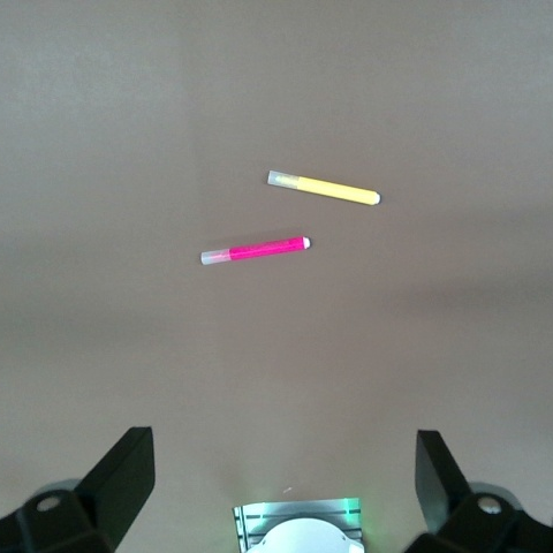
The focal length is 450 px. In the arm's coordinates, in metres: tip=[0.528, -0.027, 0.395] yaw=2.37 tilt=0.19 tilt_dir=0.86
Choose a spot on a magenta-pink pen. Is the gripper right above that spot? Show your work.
Magenta-pink pen: at (292, 244)
Going straight down, the gripper lands at: (302, 230)
Error right in the picture ~ -0.014 m
Error up in the picture ~ -0.016 m
Picture right, in the arm's axes = (cos(yaw), sin(yaw)) = (cos(2.37), sin(2.37)) = (-0.717, 0.697)
Picture up, in the arm's axes = (-sin(yaw), cos(yaw)) = (-0.697, -0.717)
Move = error right * picture right + error up * picture up = -0.014 * (-0.717, 0.697) + (-0.016) * (-0.697, -0.717) = (0.021, 0.002) m
Goal = tip + move = (0.528, -0.027) + (0.021, 0.002) = (0.549, -0.025) m
Length of the move = sqrt(0.021**2 + 0.002**2) = 0.021 m
Lined up (within 0.02 m)? 0.021 >= 0.02, so no
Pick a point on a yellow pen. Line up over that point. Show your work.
Yellow pen: at (279, 179)
Going straight down, the gripper lands at: (302, 230)
Error right in the picture ~ -0.026 m
Error up in the picture ~ 0.063 m
Picture right, in the arm's axes = (cos(yaw), sin(yaw)) = (cos(2.37), sin(2.37)) = (-0.717, 0.697)
Picture up, in the arm's axes = (-sin(yaw), cos(yaw)) = (-0.697, -0.717)
Move = error right * picture right + error up * picture up = -0.026 * (-0.717, 0.697) + 0.063 * (-0.697, -0.717) = (-0.025, -0.063) m
Goal = tip + move = (0.528, -0.027) + (-0.025, -0.063) = (0.503, -0.090) m
Length of the move = sqrt((-0.025)**2 + (-0.063)**2) = 0.068 m
Lined up already (within 0.02 m)? 0.068 >= 0.02, so no
